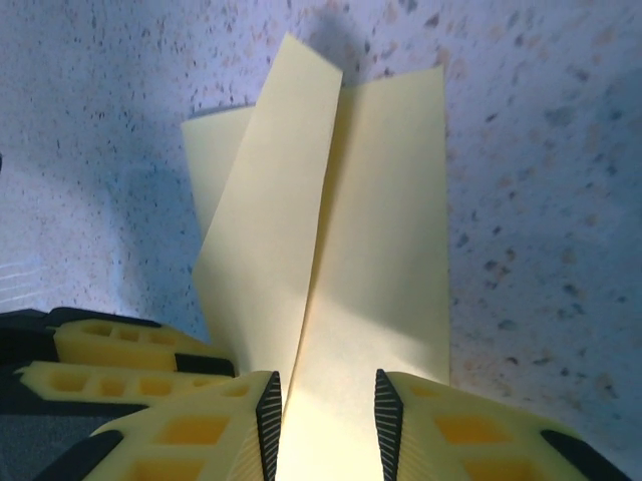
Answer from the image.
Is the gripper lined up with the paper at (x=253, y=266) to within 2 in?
yes

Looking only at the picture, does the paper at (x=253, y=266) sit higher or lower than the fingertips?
higher

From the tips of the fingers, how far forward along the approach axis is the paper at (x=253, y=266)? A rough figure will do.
5 cm

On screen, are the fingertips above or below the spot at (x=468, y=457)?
above

